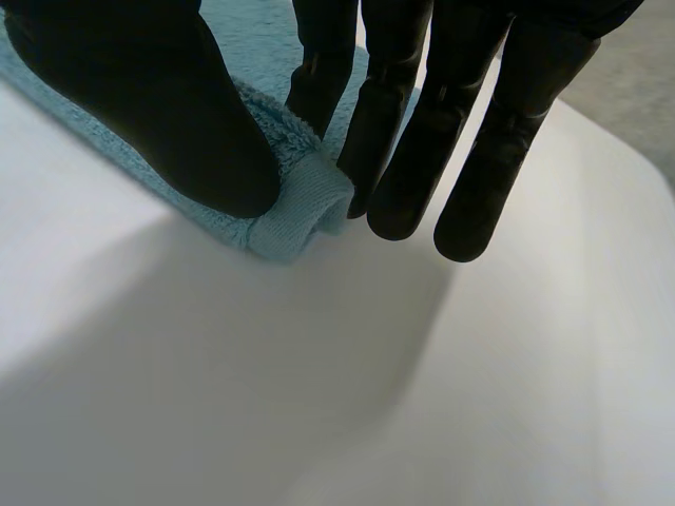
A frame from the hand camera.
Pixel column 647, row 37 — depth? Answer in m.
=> 0.483 m
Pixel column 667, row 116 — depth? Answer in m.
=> 0.512 m
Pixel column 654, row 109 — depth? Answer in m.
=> 0.514 m
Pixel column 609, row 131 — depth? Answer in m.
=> 0.544 m
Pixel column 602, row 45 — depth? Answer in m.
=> 0.504 m
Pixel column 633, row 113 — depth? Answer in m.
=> 0.525 m
